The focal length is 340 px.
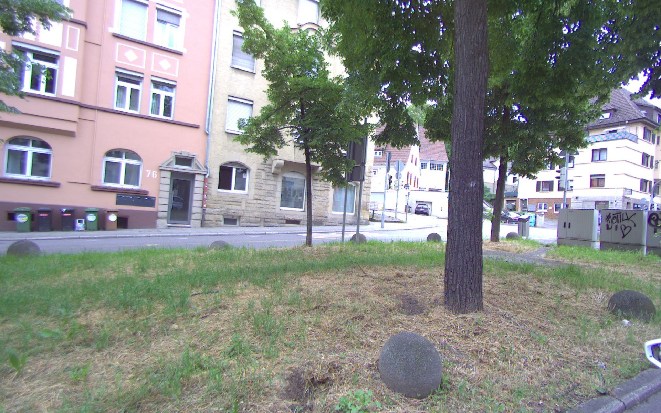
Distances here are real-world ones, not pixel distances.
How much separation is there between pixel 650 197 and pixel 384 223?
143ft

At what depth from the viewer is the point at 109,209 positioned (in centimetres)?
1429

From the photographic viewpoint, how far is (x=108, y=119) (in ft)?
48.4

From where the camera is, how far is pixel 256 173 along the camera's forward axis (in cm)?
1803

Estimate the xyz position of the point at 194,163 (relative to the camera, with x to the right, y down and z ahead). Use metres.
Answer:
(-6.75, -2.12, 16.48)

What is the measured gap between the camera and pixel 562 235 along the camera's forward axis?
12600mm

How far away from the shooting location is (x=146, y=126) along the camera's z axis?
15440 millimetres

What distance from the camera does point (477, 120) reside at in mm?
4116

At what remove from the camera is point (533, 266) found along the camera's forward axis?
6641 millimetres

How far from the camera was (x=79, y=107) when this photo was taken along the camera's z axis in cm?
1425

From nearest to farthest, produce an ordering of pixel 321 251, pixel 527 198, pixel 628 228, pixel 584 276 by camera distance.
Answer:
pixel 584 276 < pixel 321 251 < pixel 628 228 < pixel 527 198

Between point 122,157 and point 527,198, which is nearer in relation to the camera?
point 122,157

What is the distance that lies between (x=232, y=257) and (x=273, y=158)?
39.8 ft

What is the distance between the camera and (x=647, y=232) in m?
10.6

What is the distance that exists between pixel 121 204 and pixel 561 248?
17100 millimetres

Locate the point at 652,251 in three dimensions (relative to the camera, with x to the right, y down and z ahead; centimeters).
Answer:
(922, 118, 979)

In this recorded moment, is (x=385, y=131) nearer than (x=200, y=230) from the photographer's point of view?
Yes

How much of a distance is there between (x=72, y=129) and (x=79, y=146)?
2.27ft

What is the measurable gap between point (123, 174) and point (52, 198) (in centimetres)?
483

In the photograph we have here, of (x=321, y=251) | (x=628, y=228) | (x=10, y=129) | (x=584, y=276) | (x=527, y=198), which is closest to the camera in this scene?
(x=584, y=276)

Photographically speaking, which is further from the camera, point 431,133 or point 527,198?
point 527,198

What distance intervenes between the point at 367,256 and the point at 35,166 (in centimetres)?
1531

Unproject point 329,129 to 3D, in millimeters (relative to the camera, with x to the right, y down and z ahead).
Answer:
(-62, -1619, 7145)
